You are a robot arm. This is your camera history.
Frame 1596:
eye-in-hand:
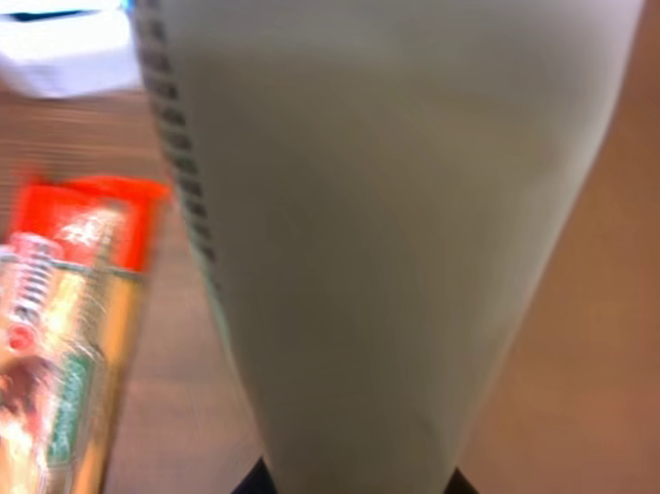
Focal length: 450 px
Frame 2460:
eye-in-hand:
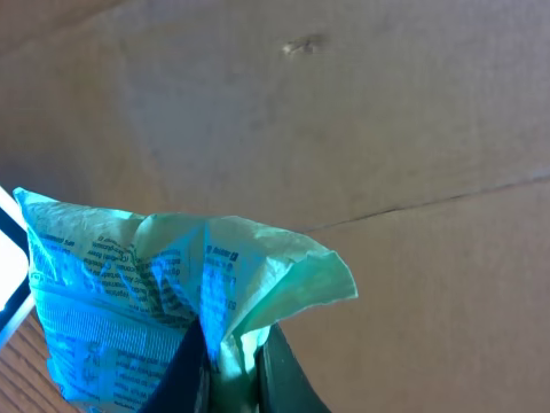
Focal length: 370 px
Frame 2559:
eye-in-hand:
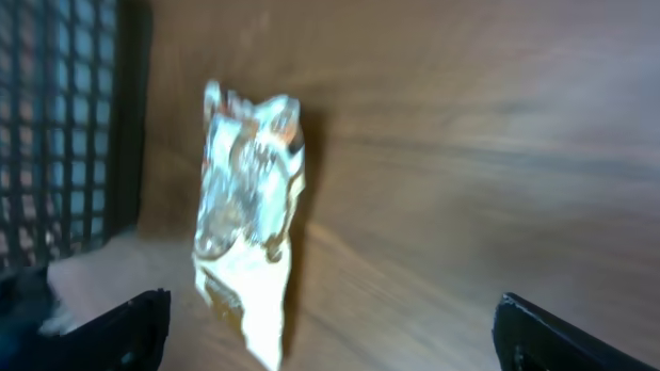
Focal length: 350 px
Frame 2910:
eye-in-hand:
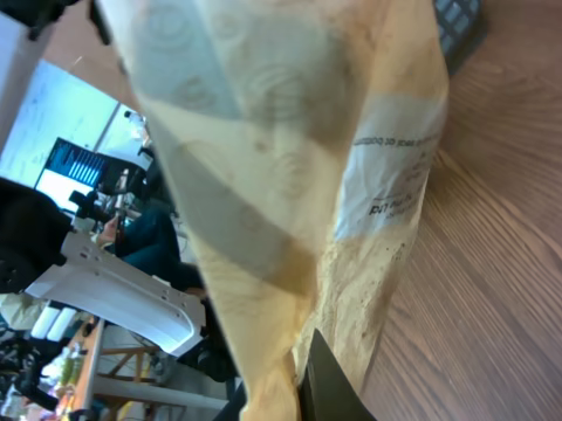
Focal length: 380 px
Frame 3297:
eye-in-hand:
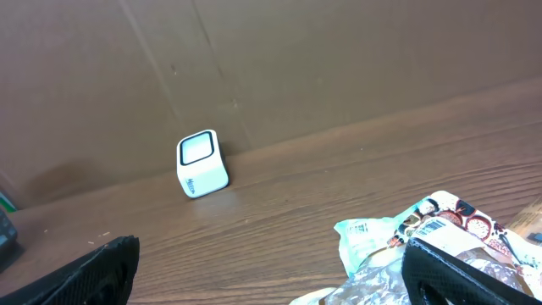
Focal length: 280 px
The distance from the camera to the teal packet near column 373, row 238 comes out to 28 centimeters.
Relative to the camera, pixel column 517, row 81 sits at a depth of 52 centimeters.
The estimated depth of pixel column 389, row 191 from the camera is 38 centimeters.
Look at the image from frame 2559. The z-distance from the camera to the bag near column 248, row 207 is 30 centimeters.
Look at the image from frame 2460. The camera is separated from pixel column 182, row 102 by 20 centimeters.
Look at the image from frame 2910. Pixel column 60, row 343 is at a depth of 174 centimeters.
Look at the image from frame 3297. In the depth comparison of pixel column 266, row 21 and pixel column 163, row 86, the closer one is pixel column 266, row 21.
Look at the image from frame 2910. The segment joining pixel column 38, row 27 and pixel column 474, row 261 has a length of 43 centimeters.
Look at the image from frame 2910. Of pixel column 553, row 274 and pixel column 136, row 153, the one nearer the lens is pixel column 553, row 274.
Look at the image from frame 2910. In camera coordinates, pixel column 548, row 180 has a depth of 36 centimeters.
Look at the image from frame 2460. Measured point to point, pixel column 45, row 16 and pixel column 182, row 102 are 8 centimeters apart.
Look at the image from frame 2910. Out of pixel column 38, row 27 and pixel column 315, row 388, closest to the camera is pixel column 315, row 388.
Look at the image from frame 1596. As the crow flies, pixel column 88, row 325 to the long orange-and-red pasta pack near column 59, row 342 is 2 centimeters.
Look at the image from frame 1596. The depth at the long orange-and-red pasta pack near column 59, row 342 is 29 centimeters.
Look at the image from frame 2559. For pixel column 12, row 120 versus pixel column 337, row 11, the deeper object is pixel column 12, row 120.
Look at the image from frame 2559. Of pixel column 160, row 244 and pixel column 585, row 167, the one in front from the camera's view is pixel column 585, row 167.
